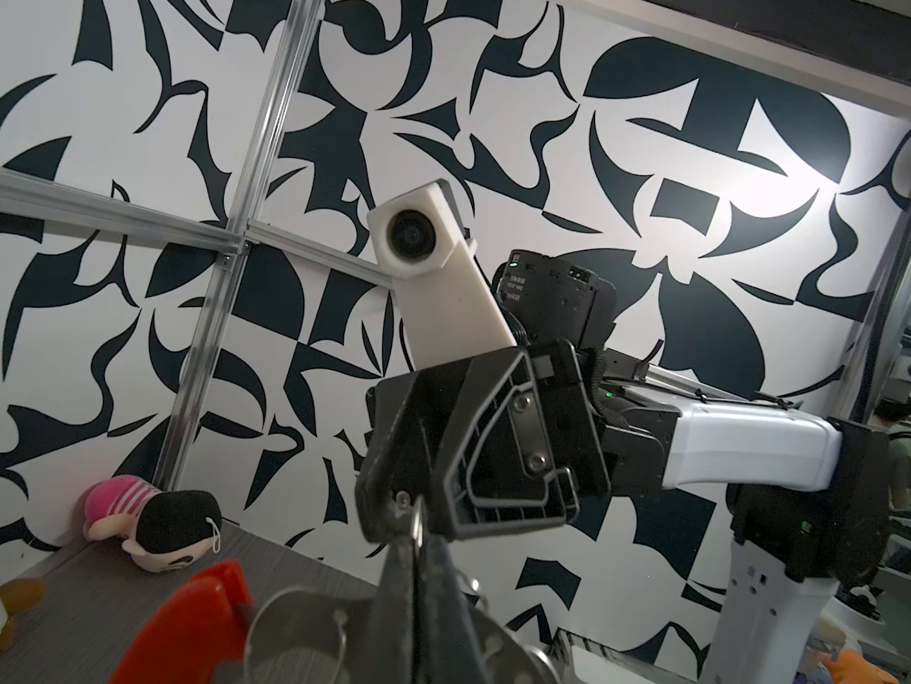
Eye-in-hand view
Suppose the pink-and-black plush doll and a cup placed at the exact middle of the image trade positions. Which way does the pink-and-black plush doll travel, right or left?
(A) right (B) left
=> A
Which side of the pink-and-black plush doll would you tap to send it away from the middle of the picture, left or right?
(A) left (B) right
=> B
